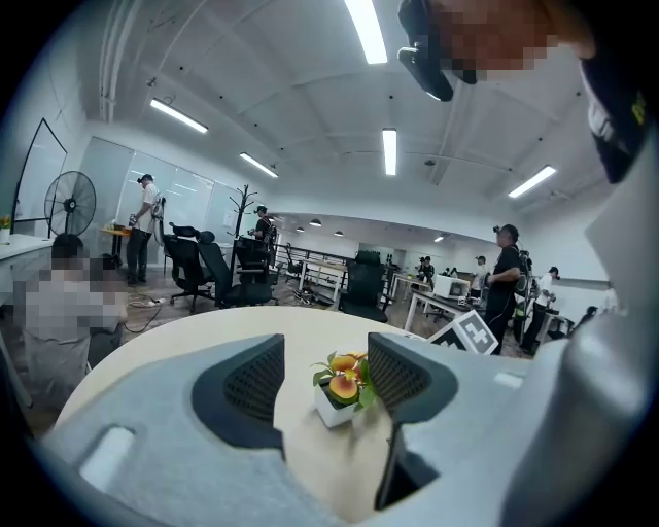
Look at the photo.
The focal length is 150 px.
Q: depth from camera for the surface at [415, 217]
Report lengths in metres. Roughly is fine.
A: 3.7
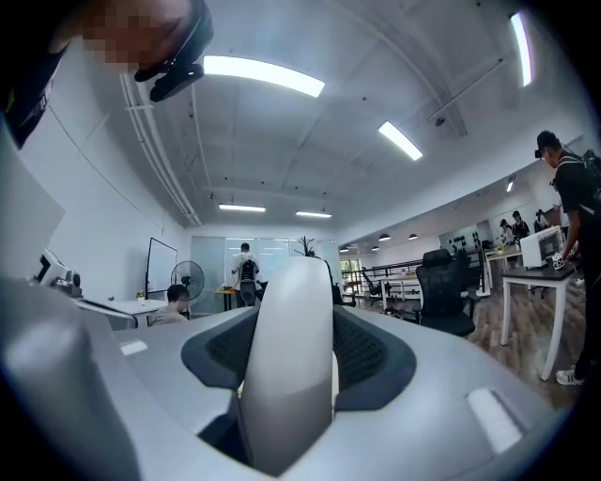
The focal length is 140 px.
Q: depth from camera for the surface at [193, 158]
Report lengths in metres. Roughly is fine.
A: 2.5
